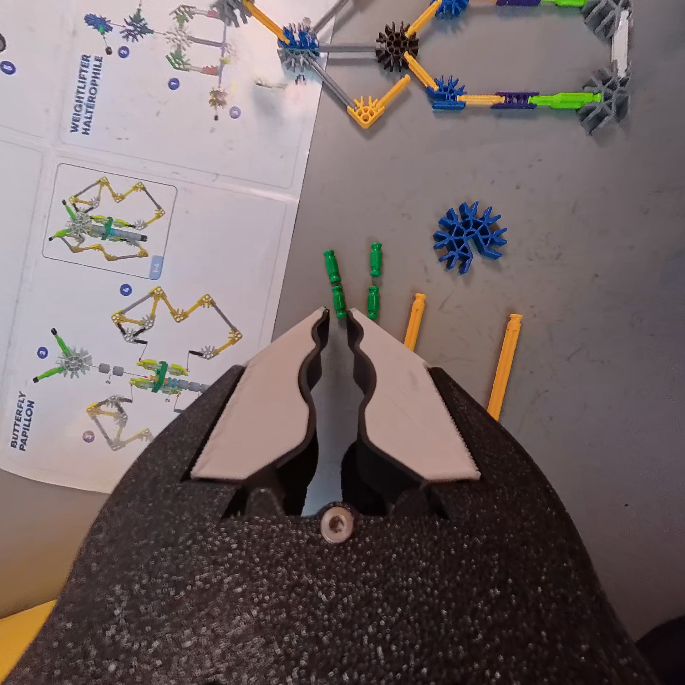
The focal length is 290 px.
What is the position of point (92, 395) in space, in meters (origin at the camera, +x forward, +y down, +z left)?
(0.166, 0.031, 0.145)

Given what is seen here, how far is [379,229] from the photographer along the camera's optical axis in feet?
0.534

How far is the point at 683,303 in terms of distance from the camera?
0.520 feet

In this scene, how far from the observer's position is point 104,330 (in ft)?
0.542

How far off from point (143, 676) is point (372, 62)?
238mm

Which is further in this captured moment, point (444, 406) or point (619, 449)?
point (619, 449)

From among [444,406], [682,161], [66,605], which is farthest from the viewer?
[682,161]

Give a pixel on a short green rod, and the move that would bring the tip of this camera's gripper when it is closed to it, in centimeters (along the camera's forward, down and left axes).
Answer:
(339, 301), offset (0.7, -0.9, 0.2)

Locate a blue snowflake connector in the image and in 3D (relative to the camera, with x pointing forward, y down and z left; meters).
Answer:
(468,237), at (0.156, -0.057, -0.069)

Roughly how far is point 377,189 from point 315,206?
0.120 feet

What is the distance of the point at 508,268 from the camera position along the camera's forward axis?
161 millimetres

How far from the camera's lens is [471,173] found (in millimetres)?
161

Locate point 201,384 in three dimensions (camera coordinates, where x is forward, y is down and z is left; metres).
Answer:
(0.167, 0.024, 0.082)

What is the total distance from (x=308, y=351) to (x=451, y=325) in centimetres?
9.6

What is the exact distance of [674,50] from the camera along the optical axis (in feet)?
0.509

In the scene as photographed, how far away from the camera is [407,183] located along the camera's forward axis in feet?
0.530

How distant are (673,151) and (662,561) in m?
0.227

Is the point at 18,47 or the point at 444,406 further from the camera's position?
the point at 18,47

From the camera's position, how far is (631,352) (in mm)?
160
